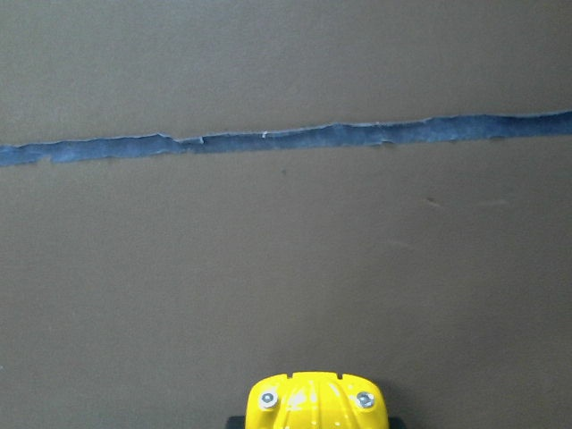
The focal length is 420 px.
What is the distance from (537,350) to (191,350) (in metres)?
0.131

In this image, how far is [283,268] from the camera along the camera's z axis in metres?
0.165

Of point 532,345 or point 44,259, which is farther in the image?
point 44,259

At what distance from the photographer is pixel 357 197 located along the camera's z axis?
0.163 meters

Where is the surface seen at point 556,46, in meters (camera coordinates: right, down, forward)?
(0.103, -0.065, 0.157)

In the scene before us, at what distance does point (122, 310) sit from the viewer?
0.172 m

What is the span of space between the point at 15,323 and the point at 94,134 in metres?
0.087

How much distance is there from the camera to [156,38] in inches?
6.97

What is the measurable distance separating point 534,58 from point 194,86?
13.4 cm

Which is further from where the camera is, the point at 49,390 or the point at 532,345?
the point at 49,390

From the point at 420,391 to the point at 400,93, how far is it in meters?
0.114

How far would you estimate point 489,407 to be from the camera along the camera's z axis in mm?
153

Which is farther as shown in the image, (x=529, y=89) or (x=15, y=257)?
(x=15, y=257)

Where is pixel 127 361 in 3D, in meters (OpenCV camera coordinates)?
(-0.065, 0.059, 0.170)

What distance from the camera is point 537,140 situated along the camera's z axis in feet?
0.512

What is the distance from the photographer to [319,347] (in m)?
0.161

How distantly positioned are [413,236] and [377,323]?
1.41 inches

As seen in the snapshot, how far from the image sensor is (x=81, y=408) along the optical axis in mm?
171

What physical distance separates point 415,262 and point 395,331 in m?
0.027

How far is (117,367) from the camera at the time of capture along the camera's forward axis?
170 mm

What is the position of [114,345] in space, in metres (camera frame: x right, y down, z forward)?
(-0.071, 0.053, 0.171)
